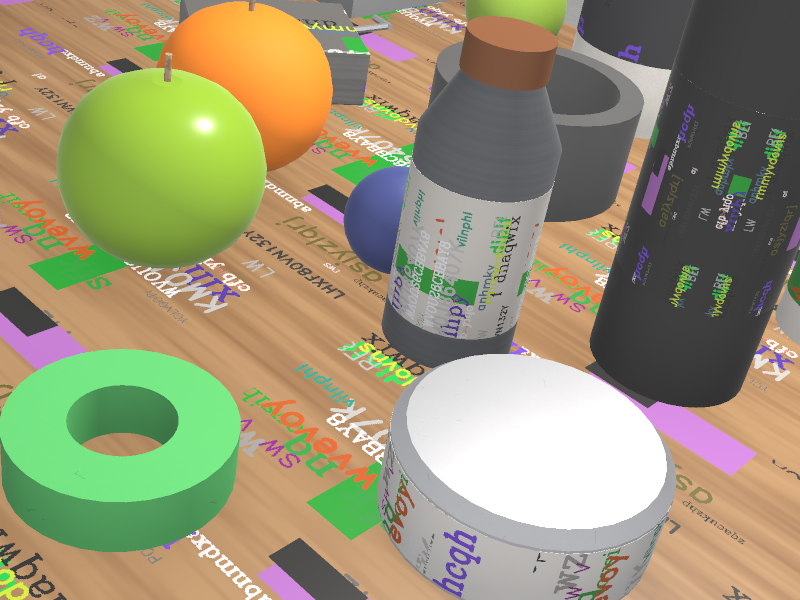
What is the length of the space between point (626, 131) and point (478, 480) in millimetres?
248

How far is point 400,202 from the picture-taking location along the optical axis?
0.431 m

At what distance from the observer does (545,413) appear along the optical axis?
0.340 metres

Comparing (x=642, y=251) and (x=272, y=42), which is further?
(x=272, y=42)

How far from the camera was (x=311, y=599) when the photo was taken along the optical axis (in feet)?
1.025

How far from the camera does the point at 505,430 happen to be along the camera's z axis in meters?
0.331

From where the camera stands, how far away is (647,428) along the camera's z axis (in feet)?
1.123

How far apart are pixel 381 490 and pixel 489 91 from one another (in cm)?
13.0

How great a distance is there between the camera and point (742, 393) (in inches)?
16.83

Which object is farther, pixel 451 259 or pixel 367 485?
pixel 451 259

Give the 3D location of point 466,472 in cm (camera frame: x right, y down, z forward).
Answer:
(1.8, 4.7, 31.3)

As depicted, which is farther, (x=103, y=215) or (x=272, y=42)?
(x=272, y=42)

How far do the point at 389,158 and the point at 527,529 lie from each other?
0.279 m

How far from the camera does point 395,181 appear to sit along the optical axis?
43.5cm

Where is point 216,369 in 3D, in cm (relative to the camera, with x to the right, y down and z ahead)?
(-6.3, 2.4, 39.0)

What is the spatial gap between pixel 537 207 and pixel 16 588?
199 mm

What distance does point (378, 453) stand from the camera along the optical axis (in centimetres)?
36.7

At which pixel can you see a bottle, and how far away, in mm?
(475, 198), 371 mm
